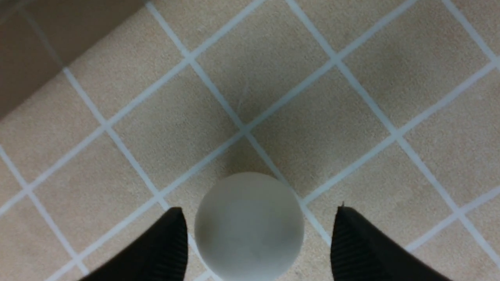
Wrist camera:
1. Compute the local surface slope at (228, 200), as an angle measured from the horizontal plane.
43°
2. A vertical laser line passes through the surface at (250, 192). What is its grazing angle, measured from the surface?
42°
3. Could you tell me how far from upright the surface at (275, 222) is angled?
57°
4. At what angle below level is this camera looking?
84°
